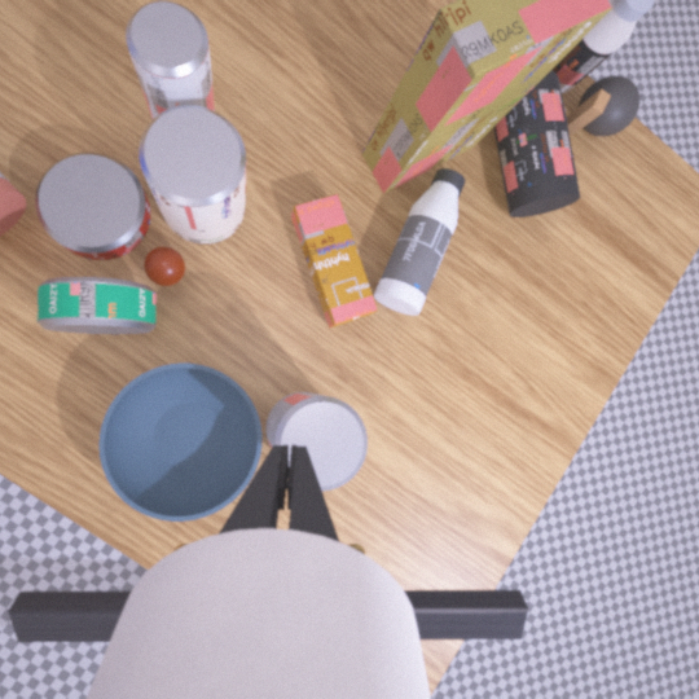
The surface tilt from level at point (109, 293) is 23°.
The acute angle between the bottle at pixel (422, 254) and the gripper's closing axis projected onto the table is 66°.
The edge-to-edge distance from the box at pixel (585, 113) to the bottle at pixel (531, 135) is 1.0 cm.
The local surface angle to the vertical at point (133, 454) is 50°.
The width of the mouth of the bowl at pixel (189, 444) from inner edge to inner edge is 11.8 cm.
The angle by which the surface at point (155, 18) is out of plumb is 90°.
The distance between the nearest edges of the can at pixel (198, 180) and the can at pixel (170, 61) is 0.6 cm.
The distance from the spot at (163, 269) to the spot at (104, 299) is 6.9 cm.
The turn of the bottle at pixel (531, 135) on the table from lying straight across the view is 80°.
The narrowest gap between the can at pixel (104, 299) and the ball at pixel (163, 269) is 1.0 cm.
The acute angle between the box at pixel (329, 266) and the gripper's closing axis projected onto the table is 70°.
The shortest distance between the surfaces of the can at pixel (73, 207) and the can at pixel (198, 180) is 0.9 cm.
